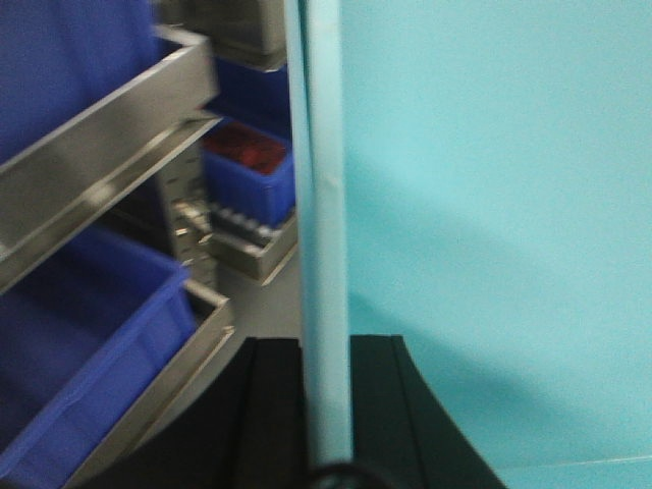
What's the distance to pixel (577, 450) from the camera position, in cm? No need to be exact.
22 cm from the camera.

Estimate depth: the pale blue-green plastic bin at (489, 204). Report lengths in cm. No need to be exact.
19 cm from the camera.

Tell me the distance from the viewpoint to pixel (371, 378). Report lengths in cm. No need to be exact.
9 cm, roughly.

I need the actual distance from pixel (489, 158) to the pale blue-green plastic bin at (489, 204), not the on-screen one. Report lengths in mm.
Best guess: 17 mm.

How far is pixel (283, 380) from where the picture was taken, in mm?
It's roughly 93 mm from the lens.

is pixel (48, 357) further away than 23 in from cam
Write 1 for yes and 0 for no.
1

